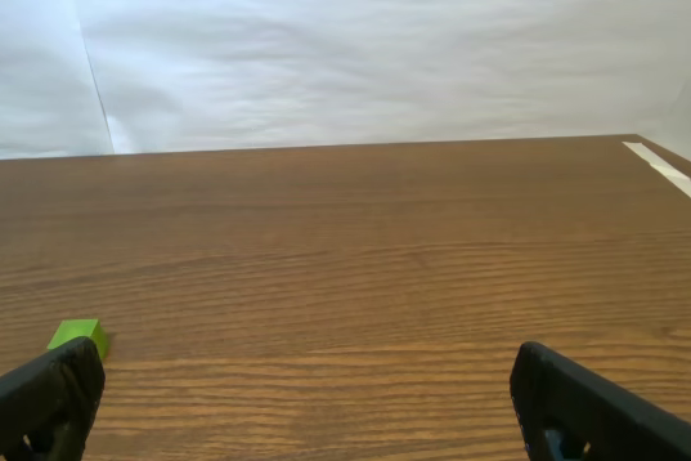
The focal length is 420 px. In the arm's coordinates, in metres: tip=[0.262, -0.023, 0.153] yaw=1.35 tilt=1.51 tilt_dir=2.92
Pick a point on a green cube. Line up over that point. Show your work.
Green cube: at (76, 327)
Spot straight below the gripper: below the image
Offset right in the image ≈ -0.170 m
Offset up in the image ≈ 0.151 m
Image right, in the arm's axes = (cos(yaw), sin(yaw)) = (cos(1.35), sin(1.35)) = (0.219, 0.976)
Image up, in the arm's axes = (-sin(yaw), cos(yaw)) = (-0.976, 0.219)
Move = offset right · image right + offset up · image up = -0.170 · (0.219, 0.976) + 0.151 · (-0.976, 0.219) = (-0.185, -0.133) m
Target = tip + move = (0.262, -0.023) + (-0.185, -0.133) = (0.077, -0.156) m
Length of the move = √((-0.185)² + (-0.133)²) = 0.228 m
Lined up before moving (within 0.02 m)? 0.228 ≥ 0.02, so no
